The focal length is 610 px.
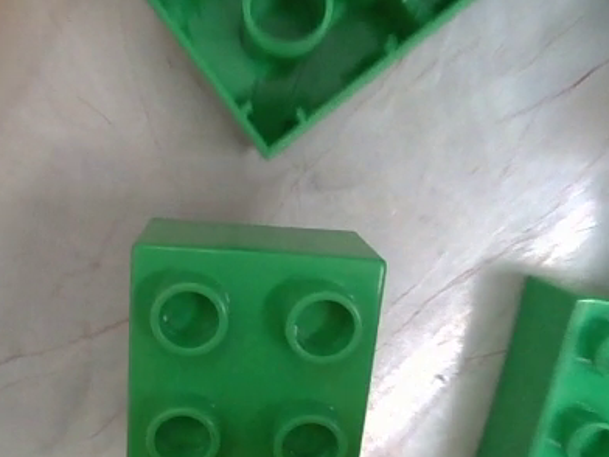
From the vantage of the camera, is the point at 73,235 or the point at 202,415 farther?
the point at 73,235

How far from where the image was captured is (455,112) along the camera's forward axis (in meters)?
0.12

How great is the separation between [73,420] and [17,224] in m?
0.04

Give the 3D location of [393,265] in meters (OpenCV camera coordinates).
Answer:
(0.017, 0.007, 0.119)

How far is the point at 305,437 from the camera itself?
0.253 feet

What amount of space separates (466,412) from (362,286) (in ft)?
0.21

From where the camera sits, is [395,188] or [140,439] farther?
[395,188]

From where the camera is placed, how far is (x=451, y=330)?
12.2 centimetres

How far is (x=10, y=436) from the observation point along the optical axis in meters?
0.11

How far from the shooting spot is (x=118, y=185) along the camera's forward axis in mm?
111

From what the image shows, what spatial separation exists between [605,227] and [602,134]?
0.02 metres

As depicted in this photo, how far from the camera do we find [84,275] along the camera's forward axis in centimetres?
11.2

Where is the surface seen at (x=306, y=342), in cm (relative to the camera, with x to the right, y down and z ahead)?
(0.0, 1.4, 7.3)

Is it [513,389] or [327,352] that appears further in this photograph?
[513,389]

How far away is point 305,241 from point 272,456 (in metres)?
0.03

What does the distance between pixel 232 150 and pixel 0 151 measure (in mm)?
43

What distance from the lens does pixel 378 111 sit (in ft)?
0.38

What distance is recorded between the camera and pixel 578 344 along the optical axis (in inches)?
4.20

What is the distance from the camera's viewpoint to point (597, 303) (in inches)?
4.13

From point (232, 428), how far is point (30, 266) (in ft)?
0.19

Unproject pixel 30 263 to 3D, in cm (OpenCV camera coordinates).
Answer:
(-5.2, 0.6, 11.1)
